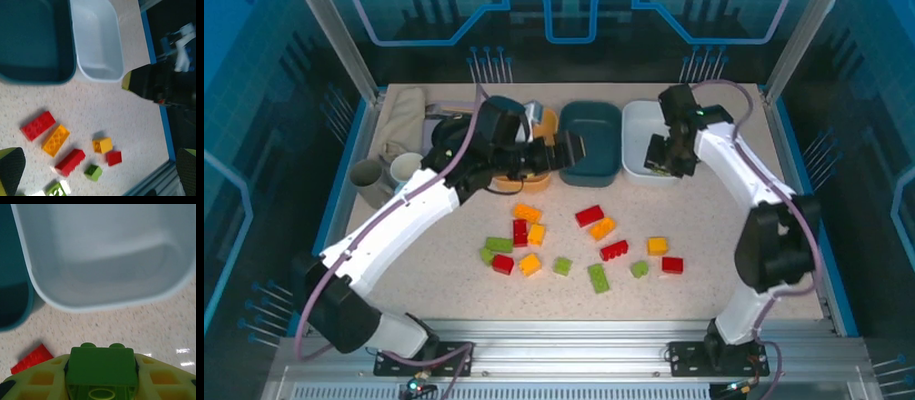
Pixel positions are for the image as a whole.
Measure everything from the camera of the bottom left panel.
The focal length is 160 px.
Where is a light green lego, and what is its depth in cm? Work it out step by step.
Position in the image: (101, 367)
Opposite edges: (66, 371), (137, 371)
Size in pixels = 137 - 66 = 71 px
Real size: about 3.1 cm
Depth = focal length * real size / size in pixels = 160 * 3.1 / 71 = 7.0 cm
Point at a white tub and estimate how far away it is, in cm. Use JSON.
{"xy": [107, 257], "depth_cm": 20.6}
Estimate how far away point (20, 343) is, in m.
0.26
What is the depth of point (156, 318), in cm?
21.2
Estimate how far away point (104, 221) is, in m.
0.20
